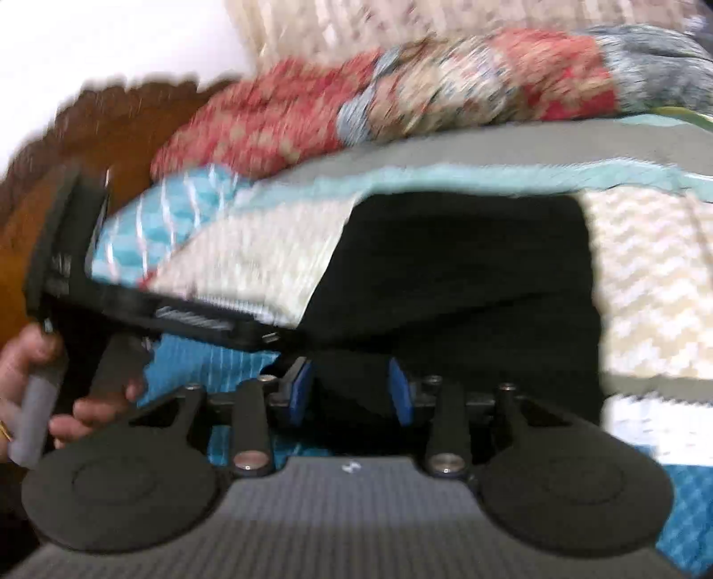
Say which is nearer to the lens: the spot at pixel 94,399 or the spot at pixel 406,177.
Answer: The spot at pixel 94,399.
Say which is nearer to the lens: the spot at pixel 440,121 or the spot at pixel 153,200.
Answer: The spot at pixel 440,121.
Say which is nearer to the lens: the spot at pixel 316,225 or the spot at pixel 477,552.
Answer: The spot at pixel 477,552.
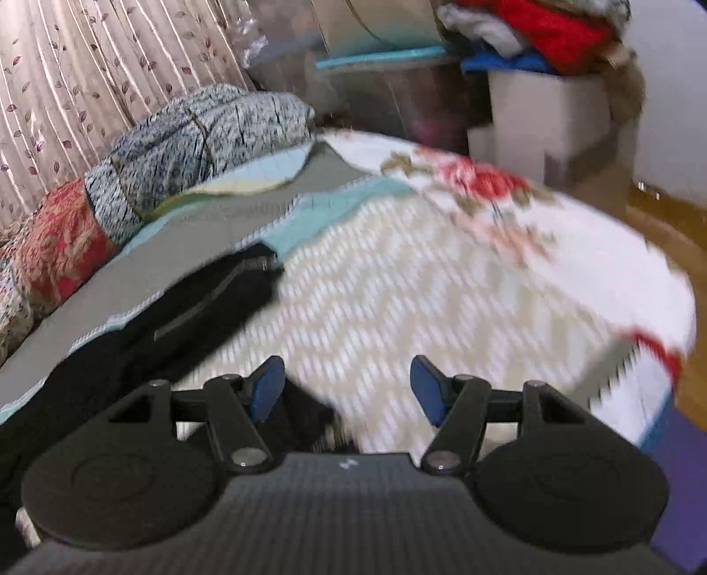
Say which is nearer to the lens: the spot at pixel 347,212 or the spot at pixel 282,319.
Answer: The spot at pixel 282,319.
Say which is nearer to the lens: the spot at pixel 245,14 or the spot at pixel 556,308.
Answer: The spot at pixel 556,308.
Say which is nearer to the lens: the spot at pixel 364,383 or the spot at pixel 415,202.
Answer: The spot at pixel 364,383.
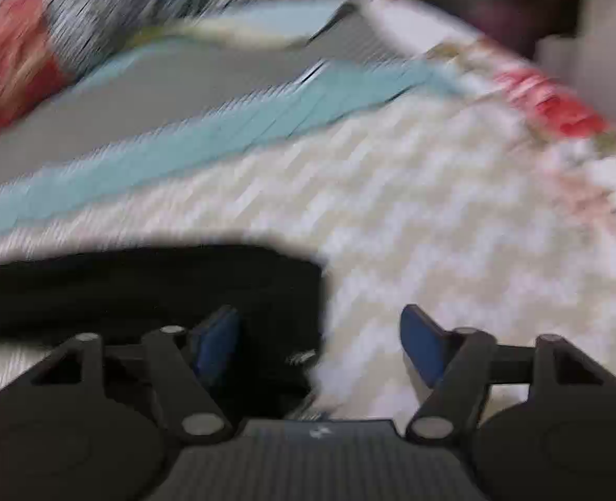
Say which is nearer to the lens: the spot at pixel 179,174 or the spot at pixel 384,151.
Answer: The spot at pixel 384,151.
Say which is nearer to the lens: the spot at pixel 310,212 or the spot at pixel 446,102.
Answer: The spot at pixel 310,212.
